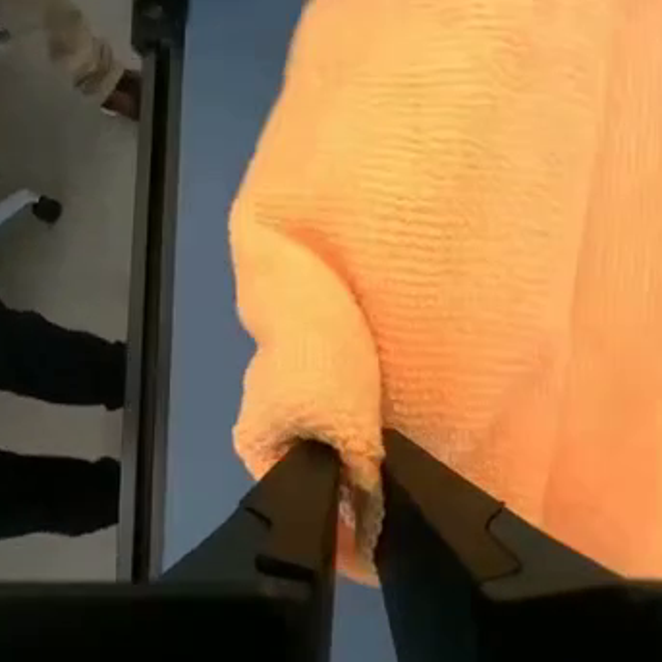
Tell me if the tool tip is pointed at the cloth seen at x=566, y=217 with no more than 1 in of miss. -> No.
Question for the scene: gripper goes 2 in ahead in its facing direction — is the cloth seen at x=566, y=217 still beyond it? -> No.
